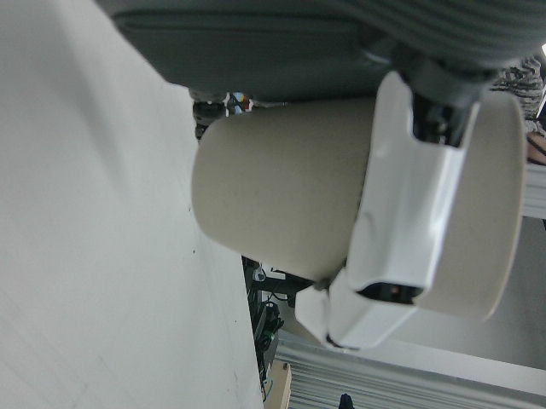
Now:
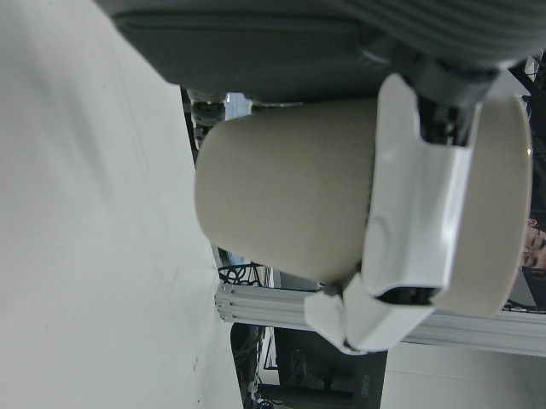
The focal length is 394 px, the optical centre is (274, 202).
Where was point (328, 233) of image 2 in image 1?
moved
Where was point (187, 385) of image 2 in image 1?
[188, 229]
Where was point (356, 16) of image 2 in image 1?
on the gripper
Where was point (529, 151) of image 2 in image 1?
moved
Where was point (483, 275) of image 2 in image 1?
moved
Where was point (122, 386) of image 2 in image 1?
[100, 177]
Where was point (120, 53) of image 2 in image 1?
out of view
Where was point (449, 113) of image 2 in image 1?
on the gripper
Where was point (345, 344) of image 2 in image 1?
on the gripper
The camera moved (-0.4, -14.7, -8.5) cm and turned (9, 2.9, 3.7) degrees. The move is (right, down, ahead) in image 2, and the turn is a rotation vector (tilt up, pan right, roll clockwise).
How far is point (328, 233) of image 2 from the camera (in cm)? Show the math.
Same point in image 1: it moved, so can't triangulate
Estimated depth ≈ 10.5 cm
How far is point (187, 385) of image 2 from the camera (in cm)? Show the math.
Same point in image 1: (188, 229)
Lens distortion: small
With the camera's turn undone = (188, 229) rotated by (-9, -2.9, -3.7) degrees = (168, 300)
Shift in y = 300 - 385 = -85 px
Pixels from centre = 300 - 202 = 98 px
Depth = (focal length × move down - pixels from centre × move ahead) / shift = (394 × (-14.7) - 98 × (-8.5)) / (-85) = (-5791.8 - (-833)) / (-85) = -4958.8 / (-85) = 58.3 cm
